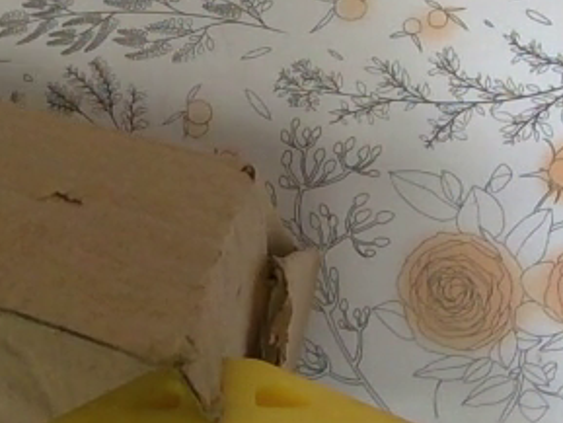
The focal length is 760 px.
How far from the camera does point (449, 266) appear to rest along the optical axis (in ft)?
0.870

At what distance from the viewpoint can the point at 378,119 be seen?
0.268 metres

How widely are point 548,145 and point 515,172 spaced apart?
1.4cm

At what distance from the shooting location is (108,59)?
278 mm

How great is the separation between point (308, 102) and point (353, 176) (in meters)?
0.030

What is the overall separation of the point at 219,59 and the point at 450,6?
0.084 meters

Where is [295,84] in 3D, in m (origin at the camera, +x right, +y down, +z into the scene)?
(0.005, -0.045, 0.271)

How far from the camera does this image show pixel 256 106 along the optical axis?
0.893 feet

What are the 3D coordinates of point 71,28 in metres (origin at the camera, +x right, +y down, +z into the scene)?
(-0.080, -0.070, 0.279)

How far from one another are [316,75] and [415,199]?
0.055 m

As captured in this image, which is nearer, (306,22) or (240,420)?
(240,420)

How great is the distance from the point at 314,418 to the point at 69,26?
0.236m

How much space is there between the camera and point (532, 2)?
262 mm

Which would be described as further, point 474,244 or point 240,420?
point 474,244

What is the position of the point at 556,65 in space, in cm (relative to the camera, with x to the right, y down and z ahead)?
(9.2, -5.0, 26.2)

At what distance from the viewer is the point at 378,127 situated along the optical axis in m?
0.268

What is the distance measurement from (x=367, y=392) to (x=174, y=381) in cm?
19.1

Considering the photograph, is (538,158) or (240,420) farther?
(538,158)

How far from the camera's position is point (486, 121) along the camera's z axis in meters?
0.264

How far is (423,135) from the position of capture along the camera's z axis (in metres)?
0.266

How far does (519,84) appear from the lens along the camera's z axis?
0.263 meters
